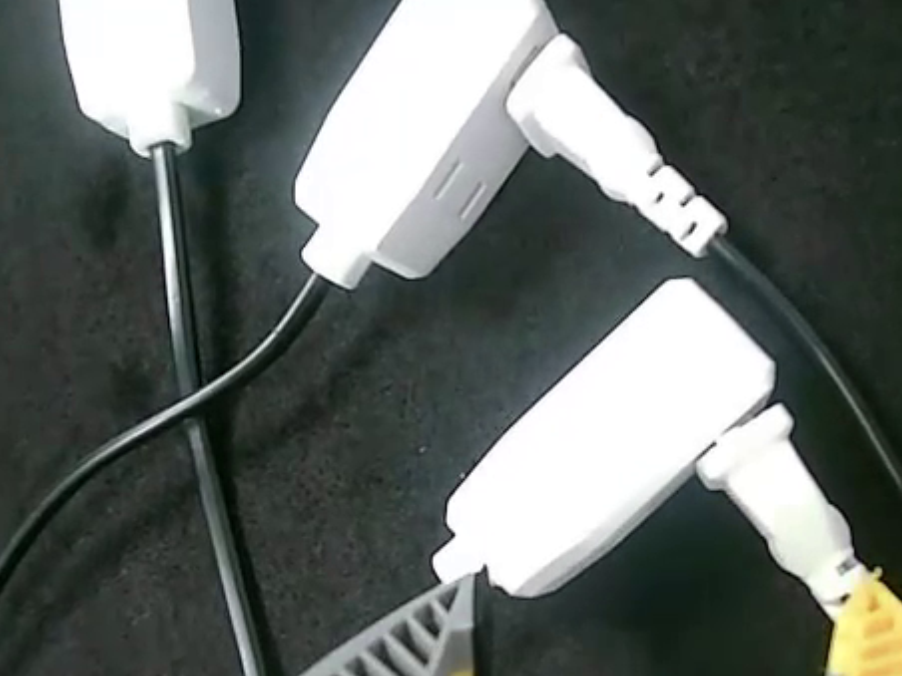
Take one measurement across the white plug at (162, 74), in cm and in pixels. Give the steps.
True span ≈ 3.1 cm
Endpoints: (72, 74), (238, 74)
Span in the image = 238 − 72 = 166 px
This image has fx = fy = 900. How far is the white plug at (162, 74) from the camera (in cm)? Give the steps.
Distance from the camera = focal length × true span / span in the image = 900 × 3.1 / 166 = 16.8 cm
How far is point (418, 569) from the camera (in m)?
0.160
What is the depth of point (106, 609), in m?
0.179
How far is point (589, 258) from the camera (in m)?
0.155
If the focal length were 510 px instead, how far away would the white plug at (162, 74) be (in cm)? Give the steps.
Distance from the camera = focal length × true span / span in the image = 510 × 3.1 / 166 = 9.5 cm
